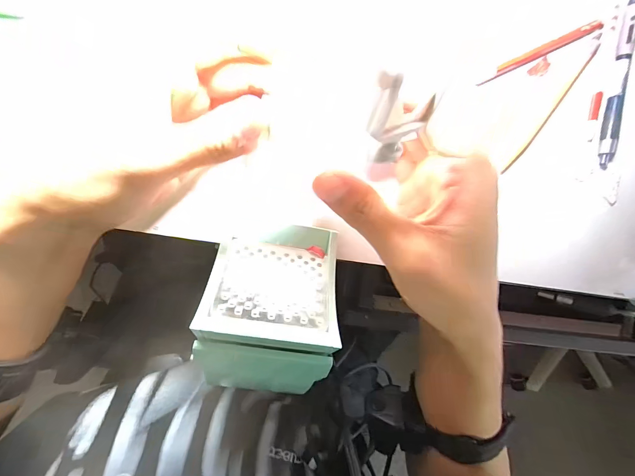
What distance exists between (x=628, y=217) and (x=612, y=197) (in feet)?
0.232

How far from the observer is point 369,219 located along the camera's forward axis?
158 mm

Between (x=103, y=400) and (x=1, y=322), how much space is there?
4.31 inches

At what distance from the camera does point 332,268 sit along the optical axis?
21.2cm

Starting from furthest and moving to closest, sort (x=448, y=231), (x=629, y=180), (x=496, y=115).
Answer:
(x=629, y=180), (x=496, y=115), (x=448, y=231)

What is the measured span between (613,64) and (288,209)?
0.951 ft

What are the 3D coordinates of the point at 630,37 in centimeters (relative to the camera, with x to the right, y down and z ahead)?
(25.1, -16.1, 25.8)

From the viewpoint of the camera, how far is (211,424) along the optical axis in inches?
11.42

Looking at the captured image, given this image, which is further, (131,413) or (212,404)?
(212,404)

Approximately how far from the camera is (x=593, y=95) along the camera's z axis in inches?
10.37

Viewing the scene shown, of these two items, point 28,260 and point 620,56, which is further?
point 620,56

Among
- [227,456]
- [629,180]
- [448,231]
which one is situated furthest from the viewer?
[629,180]

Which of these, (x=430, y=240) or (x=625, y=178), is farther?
(x=625, y=178)

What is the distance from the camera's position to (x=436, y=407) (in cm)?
23.7

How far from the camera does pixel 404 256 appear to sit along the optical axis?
0.508 ft

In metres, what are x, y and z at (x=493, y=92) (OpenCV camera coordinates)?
(0.137, -0.113, 0.252)

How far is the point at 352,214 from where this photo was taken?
0.526ft

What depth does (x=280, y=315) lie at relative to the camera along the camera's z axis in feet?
0.581

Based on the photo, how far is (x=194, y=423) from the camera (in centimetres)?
28.4

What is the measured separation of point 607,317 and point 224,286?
51.3 centimetres

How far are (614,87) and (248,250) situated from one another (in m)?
0.318

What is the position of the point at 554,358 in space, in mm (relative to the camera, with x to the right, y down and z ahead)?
(887, 453, 1211)

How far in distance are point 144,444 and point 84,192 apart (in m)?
0.226
